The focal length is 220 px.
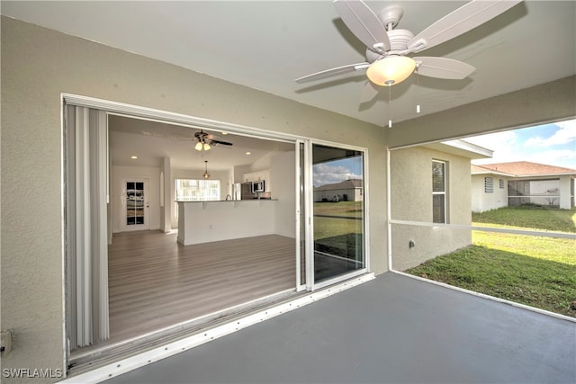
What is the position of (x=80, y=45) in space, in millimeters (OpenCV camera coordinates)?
(-1526, -1079, 1653)

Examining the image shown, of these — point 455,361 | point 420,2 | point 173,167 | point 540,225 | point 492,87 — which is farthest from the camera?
point 173,167

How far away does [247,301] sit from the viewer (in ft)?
8.54

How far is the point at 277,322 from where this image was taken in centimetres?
231

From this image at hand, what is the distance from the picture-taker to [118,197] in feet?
25.8

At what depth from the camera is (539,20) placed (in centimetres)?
151

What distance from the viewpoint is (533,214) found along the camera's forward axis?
10.1ft

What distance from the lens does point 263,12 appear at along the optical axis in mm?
1445

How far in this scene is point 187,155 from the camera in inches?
276

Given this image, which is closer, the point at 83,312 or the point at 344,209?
the point at 83,312

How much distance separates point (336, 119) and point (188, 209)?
423 centimetres

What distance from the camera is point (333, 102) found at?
9.56 ft

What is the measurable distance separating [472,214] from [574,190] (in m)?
1.60

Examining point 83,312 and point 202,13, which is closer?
point 202,13

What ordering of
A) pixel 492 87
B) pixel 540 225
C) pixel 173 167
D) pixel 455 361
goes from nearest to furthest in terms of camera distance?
pixel 455 361 → pixel 492 87 → pixel 540 225 → pixel 173 167

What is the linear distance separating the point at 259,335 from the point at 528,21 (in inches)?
125

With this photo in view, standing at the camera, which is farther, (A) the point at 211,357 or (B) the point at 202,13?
(A) the point at 211,357

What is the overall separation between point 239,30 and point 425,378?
280 cm

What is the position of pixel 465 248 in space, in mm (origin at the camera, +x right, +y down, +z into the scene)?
(4003, 1277, 5062)

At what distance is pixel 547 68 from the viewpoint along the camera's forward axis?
211 cm

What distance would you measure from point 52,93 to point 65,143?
1.10 ft

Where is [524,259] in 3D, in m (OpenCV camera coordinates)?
(4.25, 1.21, 4.04)

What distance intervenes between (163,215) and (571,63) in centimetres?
912
